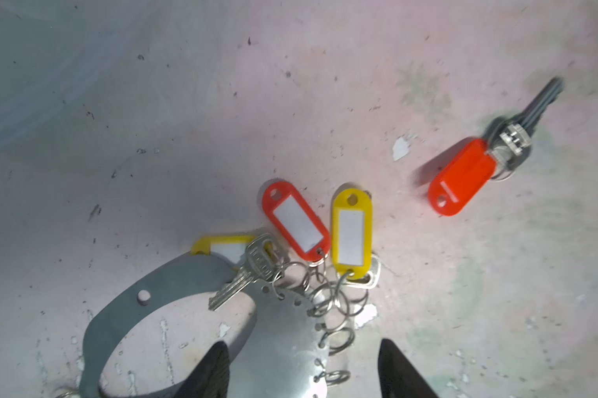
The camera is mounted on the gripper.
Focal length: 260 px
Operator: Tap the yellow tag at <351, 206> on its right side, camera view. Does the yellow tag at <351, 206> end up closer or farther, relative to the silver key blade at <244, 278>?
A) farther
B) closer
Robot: B)
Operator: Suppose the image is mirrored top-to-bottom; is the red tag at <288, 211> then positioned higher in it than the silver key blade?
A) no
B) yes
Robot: A)
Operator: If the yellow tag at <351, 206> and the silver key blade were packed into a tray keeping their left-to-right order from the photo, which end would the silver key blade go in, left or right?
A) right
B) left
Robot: B)
